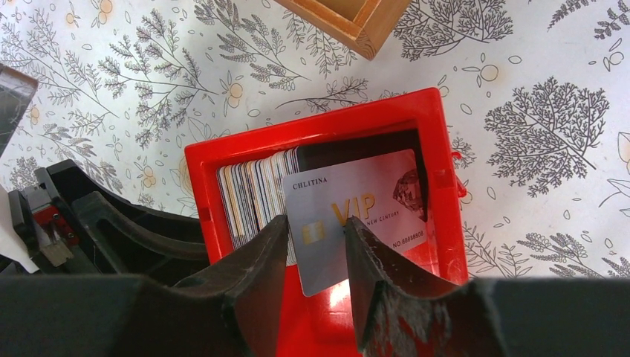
**Camera distance of point (x=562, y=144)?**
Around 17.3 centimetres.

**Let me know the depth of point (x=260, y=316).**
Around 7.7 centimetres.

**point (x=474, y=189) further than 40 centimetres from cam
Reply YES or NO.**
NO.

**Where along the depth axis is point (x=346, y=301), counting from the camera?**
Around 22.6 centimetres.

**From this vantage point, how far off is point (x=304, y=217)?**
Around 13.8 centimetres.

**How far away does point (x=291, y=211) sit from the point where this was shot?**
Around 13.8 centimetres.

